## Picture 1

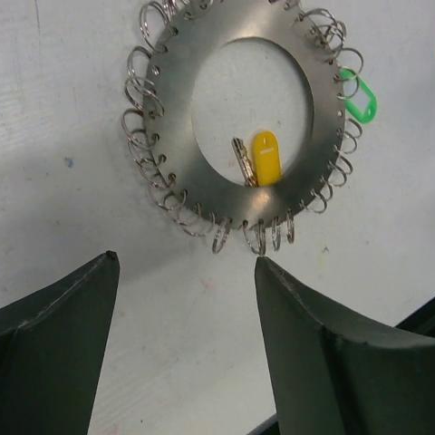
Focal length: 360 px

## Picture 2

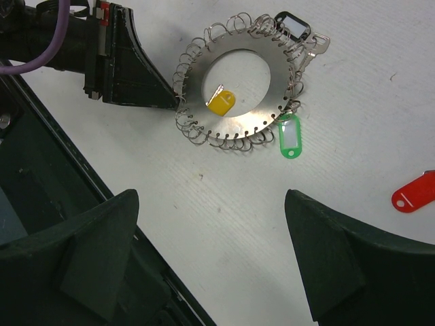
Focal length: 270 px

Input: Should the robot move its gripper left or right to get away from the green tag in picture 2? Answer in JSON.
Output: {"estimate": "left"}
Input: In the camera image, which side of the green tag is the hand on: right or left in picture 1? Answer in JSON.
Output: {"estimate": "left"}
